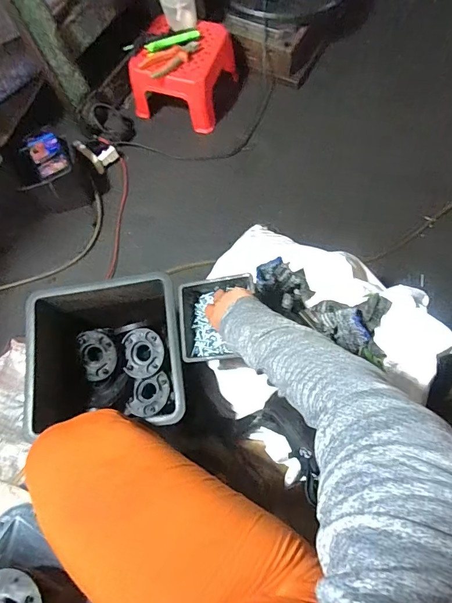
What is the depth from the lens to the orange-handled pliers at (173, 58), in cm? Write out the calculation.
Edges: (139, 66), (198, 50)
Actual size parallel to the image plane ≈ 14.9 cm
Size in the image = √((198 − 139)² + (66 − 50)²) = 61 px
Focal length ≈ 400 px
Depth = focal length × actual size ÷ size in the image = 400 × 14.9 ÷ 61 = 97.7 cm
